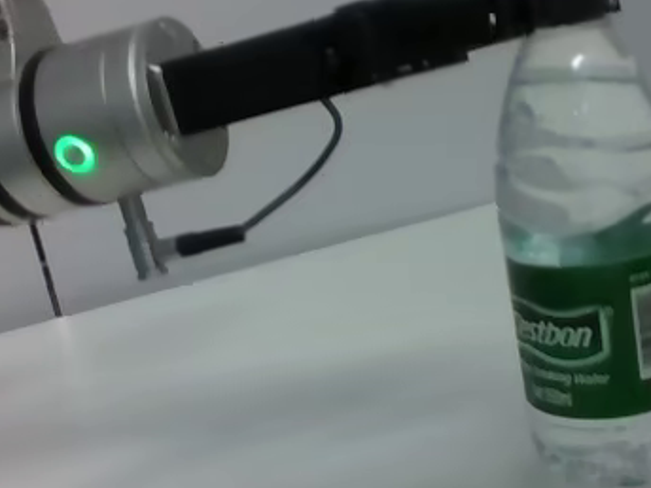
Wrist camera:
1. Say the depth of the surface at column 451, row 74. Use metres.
around 0.868 metres
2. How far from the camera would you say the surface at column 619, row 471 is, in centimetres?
around 39.2 centimetres
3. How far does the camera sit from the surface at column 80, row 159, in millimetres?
around 414 millimetres
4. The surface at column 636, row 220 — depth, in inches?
around 14.4 inches
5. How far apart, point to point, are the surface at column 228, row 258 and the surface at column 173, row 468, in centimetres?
around 32.3 centimetres
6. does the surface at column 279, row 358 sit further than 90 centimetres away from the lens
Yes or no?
no
